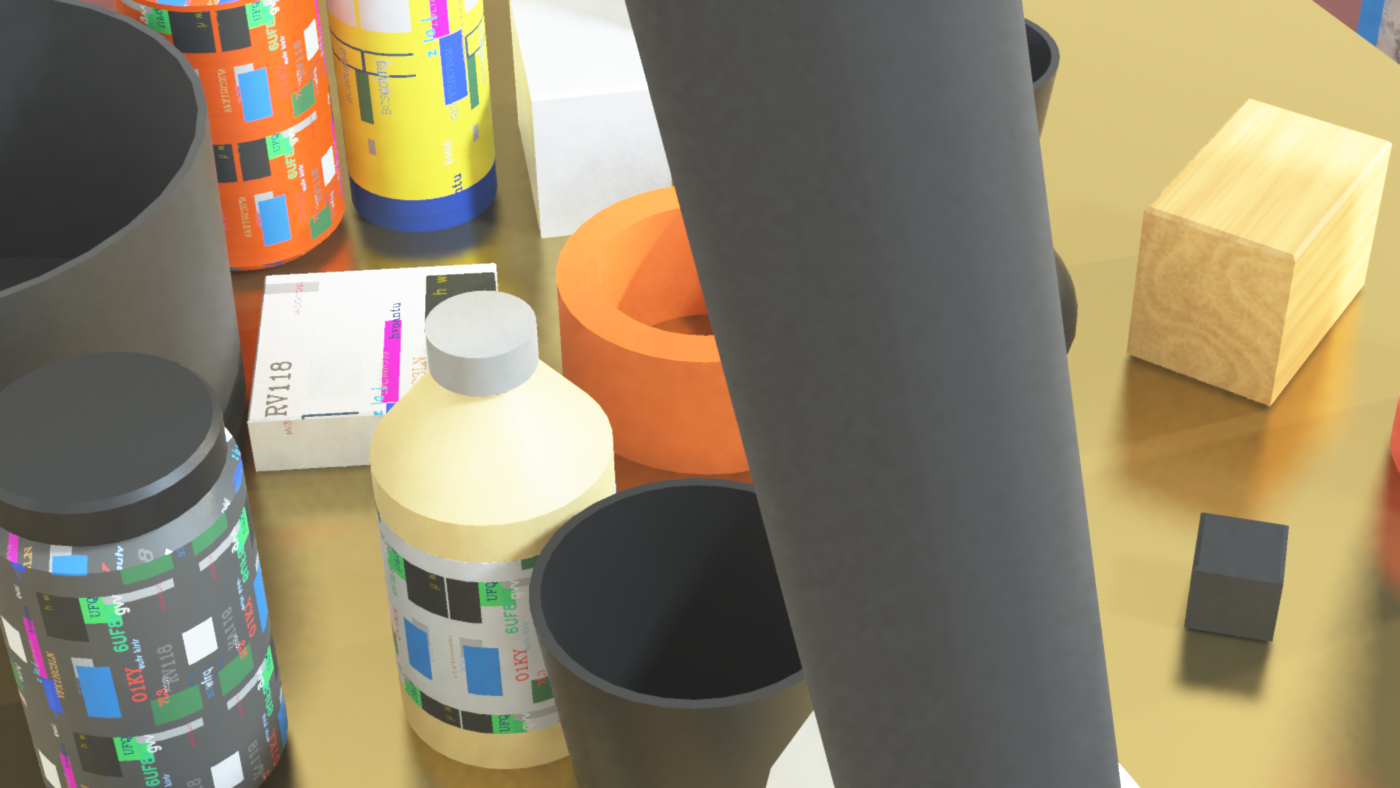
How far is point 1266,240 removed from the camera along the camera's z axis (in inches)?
31.08

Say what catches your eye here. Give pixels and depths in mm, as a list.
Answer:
- block (1256, 249): 788 mm
- bottle (481, 526): 637 mm

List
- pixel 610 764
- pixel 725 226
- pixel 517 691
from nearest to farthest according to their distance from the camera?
pixel 725 226 < pixel 610 764 < pixel 517 691

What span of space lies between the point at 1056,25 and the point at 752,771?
51.5cm

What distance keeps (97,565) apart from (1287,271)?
1.315 ft

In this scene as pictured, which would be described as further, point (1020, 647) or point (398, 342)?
point (398, 342)

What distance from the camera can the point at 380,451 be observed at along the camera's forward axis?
2.150ft

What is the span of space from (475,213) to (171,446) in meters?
0.318

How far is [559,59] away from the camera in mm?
893

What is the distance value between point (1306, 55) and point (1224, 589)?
36.1 cm

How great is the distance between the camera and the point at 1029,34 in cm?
87.5

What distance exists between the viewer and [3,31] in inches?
33.01

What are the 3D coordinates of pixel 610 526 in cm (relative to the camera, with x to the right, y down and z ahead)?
(-2.4, 3.6, 64.3)

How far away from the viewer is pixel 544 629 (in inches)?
23.73

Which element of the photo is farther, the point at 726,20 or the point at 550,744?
the point at 550,744

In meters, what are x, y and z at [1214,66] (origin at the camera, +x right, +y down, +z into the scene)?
(0.217, -0.138, 0.999)

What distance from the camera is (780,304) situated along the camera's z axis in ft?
1.150

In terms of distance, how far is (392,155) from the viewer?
892 millimetres
